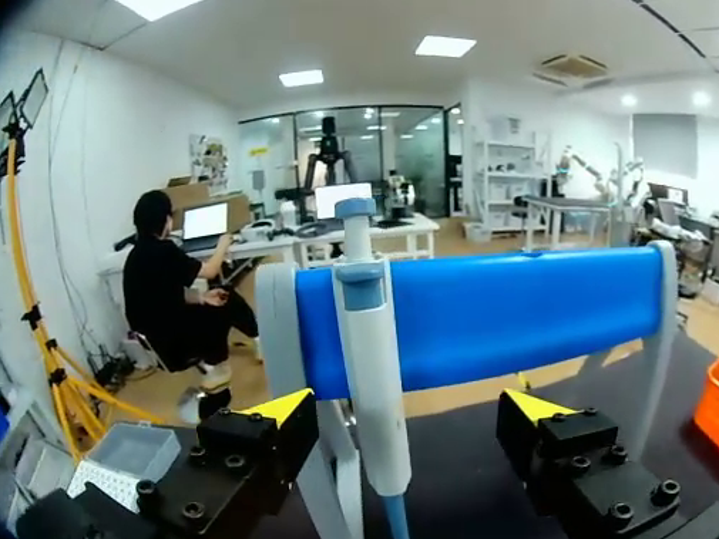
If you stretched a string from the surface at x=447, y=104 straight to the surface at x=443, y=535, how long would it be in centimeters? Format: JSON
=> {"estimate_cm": 605.4}
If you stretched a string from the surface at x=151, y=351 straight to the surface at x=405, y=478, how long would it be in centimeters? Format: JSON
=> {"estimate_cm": 154.1}
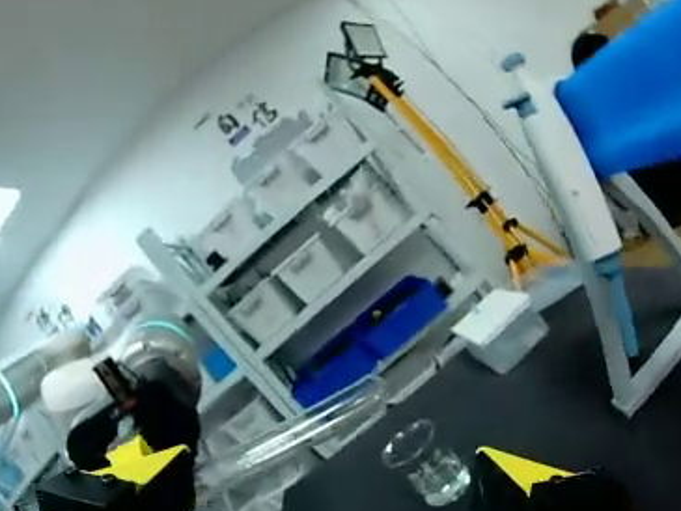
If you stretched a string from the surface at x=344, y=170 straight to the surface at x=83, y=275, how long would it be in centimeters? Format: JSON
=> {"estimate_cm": 194.3}
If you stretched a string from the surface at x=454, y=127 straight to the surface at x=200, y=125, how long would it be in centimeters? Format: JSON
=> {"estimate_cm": 162.3}
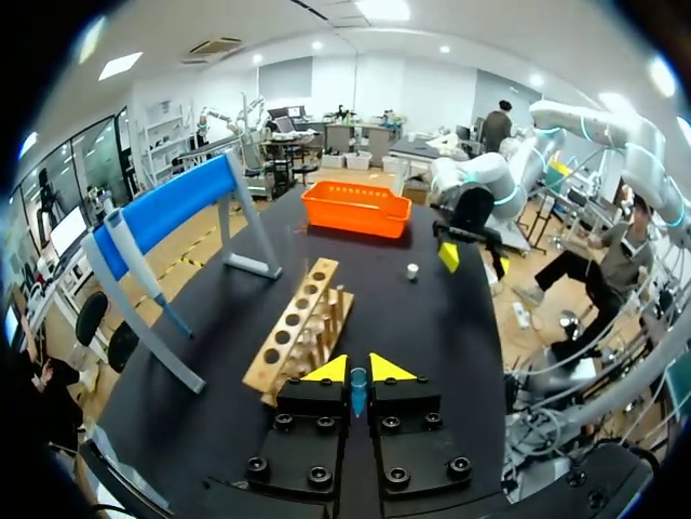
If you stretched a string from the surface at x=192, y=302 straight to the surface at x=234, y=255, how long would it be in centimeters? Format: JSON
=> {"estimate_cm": 15.6}
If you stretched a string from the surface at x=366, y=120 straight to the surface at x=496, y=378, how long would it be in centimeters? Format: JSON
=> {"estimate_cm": 534.0}
